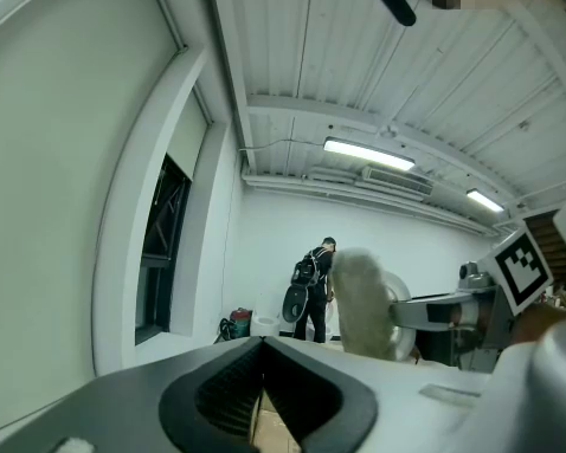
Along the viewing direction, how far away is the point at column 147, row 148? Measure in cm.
Approximately 72.1 centimeters.

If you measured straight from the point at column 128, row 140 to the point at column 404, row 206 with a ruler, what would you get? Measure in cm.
Approximately 383.3 centimeters.

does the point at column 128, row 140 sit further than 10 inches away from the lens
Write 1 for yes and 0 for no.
1

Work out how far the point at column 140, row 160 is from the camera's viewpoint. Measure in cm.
Approximately 70.2 centimeters.

